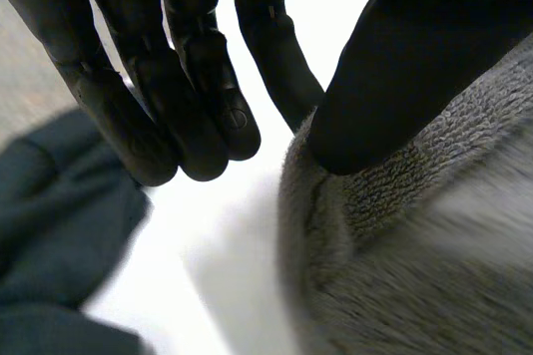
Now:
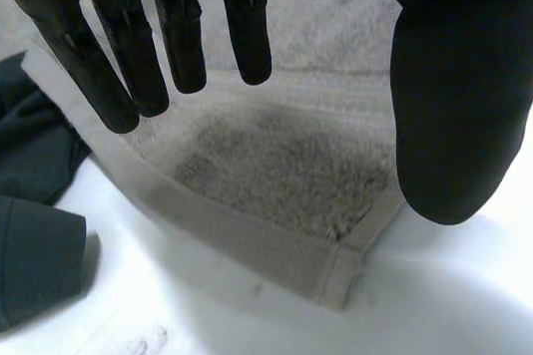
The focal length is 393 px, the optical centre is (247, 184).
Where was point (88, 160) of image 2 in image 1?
[144, 235]
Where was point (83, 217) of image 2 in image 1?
[135, 336]
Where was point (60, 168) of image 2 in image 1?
[113, 244]
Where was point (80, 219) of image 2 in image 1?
[133, 345]
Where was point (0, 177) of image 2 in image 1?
[48, 261]
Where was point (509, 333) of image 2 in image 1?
out of view
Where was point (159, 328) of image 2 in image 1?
out of view
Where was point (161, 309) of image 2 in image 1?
out of view
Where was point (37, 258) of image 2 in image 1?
out of view
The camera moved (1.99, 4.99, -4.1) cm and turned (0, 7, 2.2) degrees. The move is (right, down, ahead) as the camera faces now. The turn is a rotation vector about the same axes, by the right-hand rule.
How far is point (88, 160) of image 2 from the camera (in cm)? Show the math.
Match in image 1: (144, 235)
Lens distortion: small
Corrected for the turn = (144, 235) rotated by (0, -7, -2.2) degrees = (93, 242)
Parallax in y = 242 - 160 = 82 px
Pixels from centre = 242 - 184 = 58 px
Depth = (focal length × move down - pixels from centre × move ahead) / parallax = (393 × 4.99 - 58 × (-4.1)) / 82 = (1961.07 - (-237.8)) / 82 = 2198.87 / 82 = 26.8 cm
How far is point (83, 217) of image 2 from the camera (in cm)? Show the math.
Match in image 1: (135, 336)
Lens distortion: small
Corrected for the turn = (135, 336) rotated by (0, -7, -2.2) degrees = (87, 348)
Parallax in y = 348 - 217 = 131 px
Pixels from centre = 348 - 184 = 164 px
Depth = (focal length × move down - pixels from centre × move ahead) / parallax = (393 × 4.99 - 164 × (-4.1)) / 131 = (1961.07 - (-672.4)) / 131 = 2633.47 / 131 = 20.1 cm
